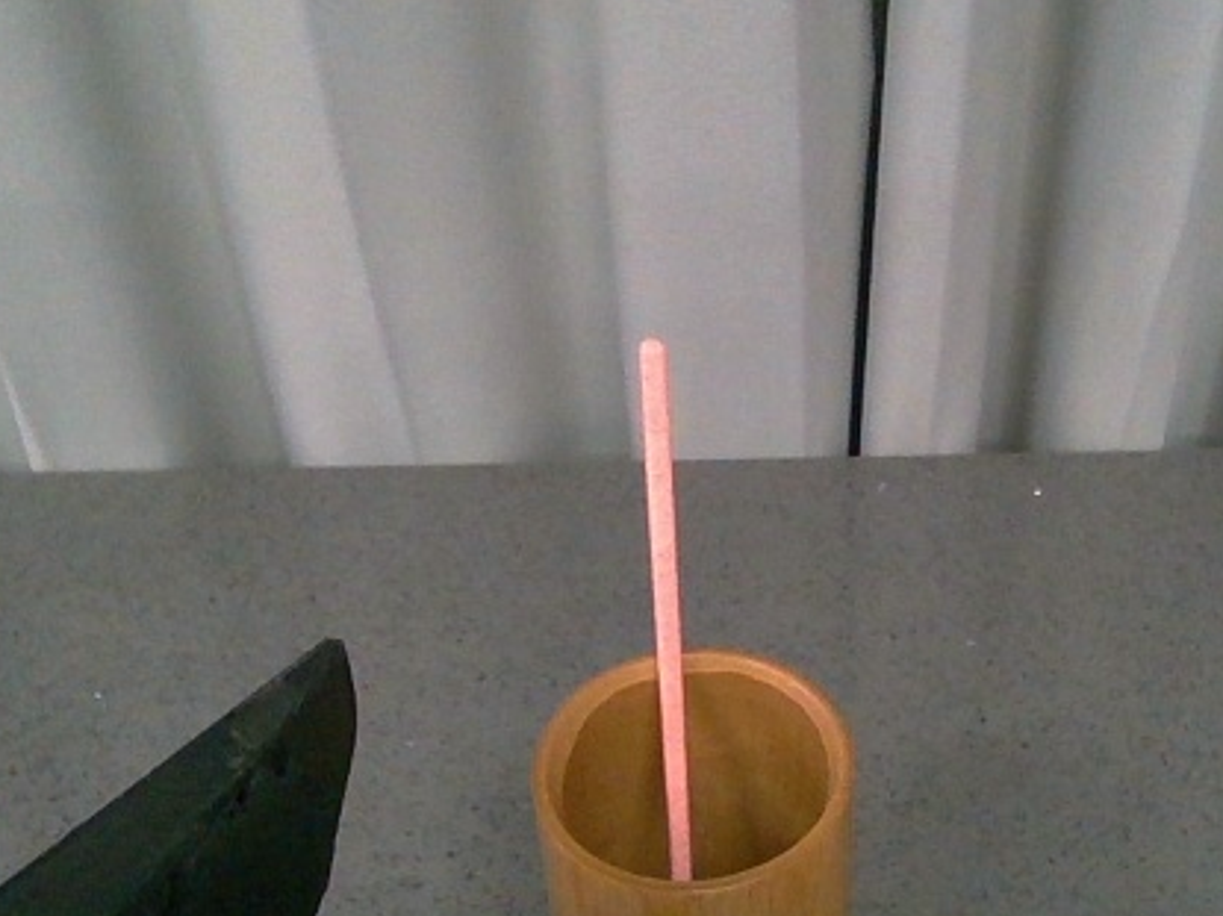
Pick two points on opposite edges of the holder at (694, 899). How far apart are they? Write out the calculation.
True size ≈ 7.1 cm
Edges: (549, 877), (847, 877)
Apparent size = 847 − 549 = 298 px
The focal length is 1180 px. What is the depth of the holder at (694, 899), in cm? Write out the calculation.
Depth = focal length × true size / apparent size = 1180 × 7.1 / 298 = 28.1 cm
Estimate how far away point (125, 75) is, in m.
0.574
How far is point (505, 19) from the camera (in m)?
0.557
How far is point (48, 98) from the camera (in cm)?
55.9
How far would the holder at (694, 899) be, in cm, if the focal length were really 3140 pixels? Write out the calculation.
Depth = focal length × true size / apparent size = 3140 × 7.1 / 298 = 74.8 cm
